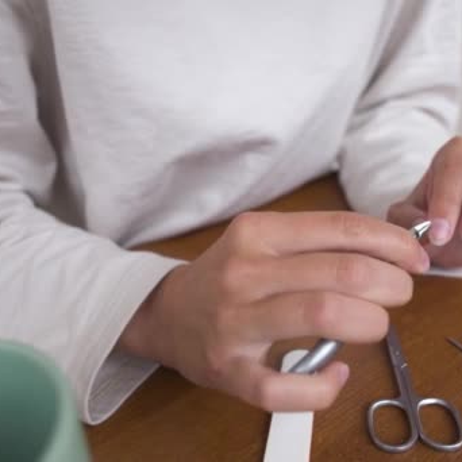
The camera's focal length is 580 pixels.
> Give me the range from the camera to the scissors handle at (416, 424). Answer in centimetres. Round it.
Approx. 30 cm
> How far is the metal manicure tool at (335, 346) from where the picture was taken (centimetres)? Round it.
Approx. 27 cm
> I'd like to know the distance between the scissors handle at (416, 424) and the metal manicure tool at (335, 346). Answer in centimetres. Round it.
Approx. 7 cm
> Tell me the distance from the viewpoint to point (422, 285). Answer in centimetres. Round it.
Approx. 41 cm
